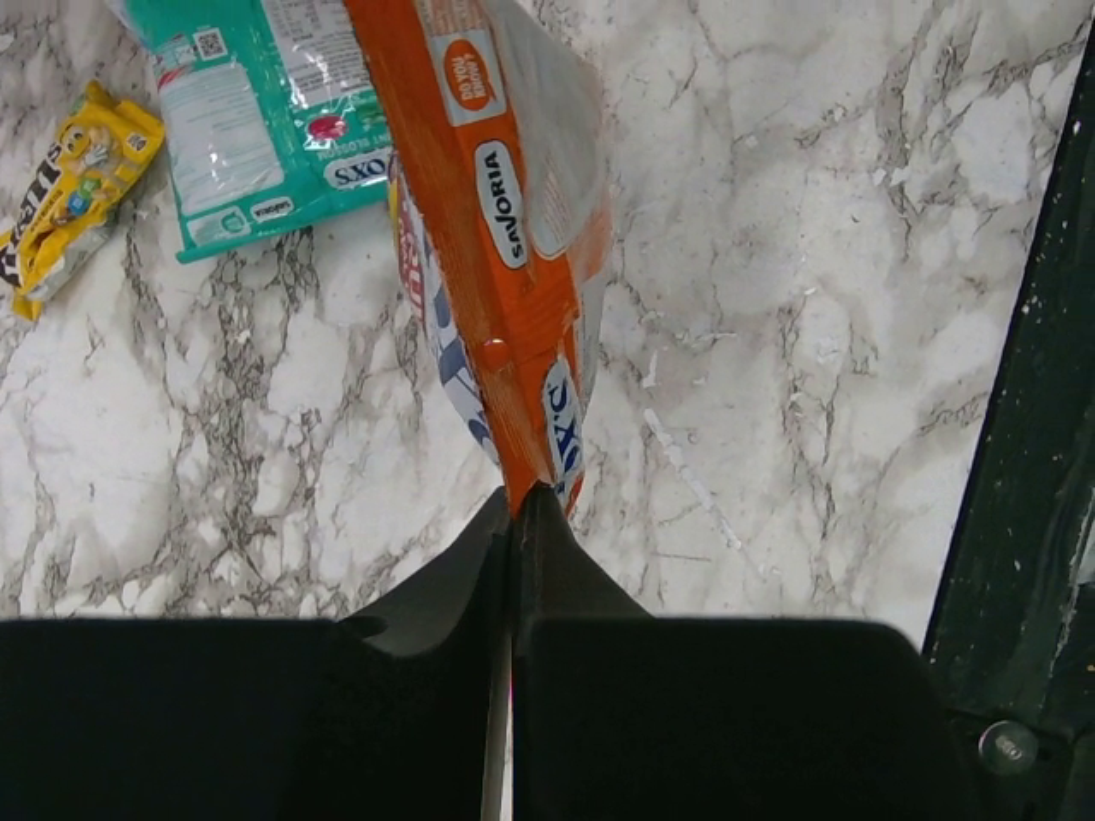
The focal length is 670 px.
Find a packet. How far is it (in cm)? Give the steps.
Location: (108, 141)
Edge pixels: (12, 303), (130, 101)
Span in the image = sqrt((130 - 12)^2 + (303 - 101)^2) = 234 px
Actual span: about 12.1 cm
Depth = focal length * actual span / span in the image = 670 * 12.1 / 234 = 34.6 cm
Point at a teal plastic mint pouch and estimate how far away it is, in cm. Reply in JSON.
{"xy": [279, 144], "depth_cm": 32.7}
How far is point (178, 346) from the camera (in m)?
0.37
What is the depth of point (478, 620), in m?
0.08
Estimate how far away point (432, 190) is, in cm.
10.5
